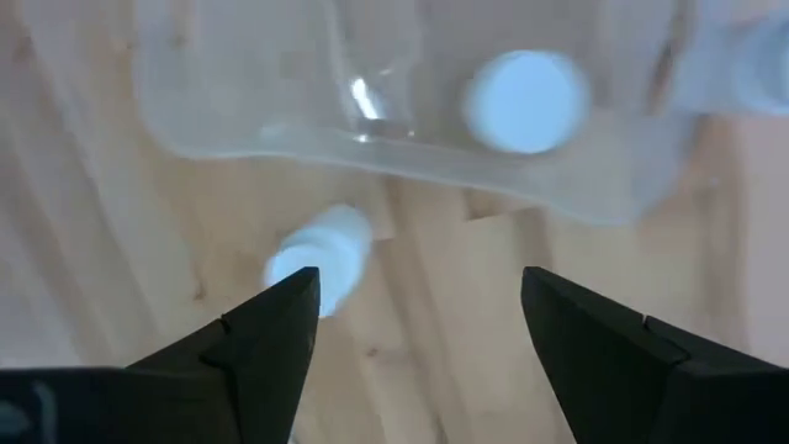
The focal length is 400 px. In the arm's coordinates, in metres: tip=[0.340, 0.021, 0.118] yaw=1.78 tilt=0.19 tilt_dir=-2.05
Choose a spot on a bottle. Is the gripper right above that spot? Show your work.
Bottle: pixel (323, 257)
Going straight down, the gripper lands at: (442, 198)
Error right in the image ≈ -0.052 m
Error up in the image ≈ -0.017 m
Image right, in the arm's axes = (cos(yaw), sin(yaw)) = (cos(1.78), sin(1.78)) = (-0.208, 0.978)
Image up, in the arm's axes = (-sin(yaw), cos(yaw)) = (-0.978, -0.208)
Move = error right * image right + error up * image up = -0.052 * (-0.208, 0.978) + (-0.017) * (-0.978, -0.208) = (0.027, -0.047) m
New position = tip + move = (0.340, 0.021) + (0.027, -0.047) = (0.367, -0.026) m
Distance to move = sqrt(0.027^2 + (-0.047)^2) = 0.054 m
Lined up (within 0.02 m)? 0.054 >= 0.02, so no
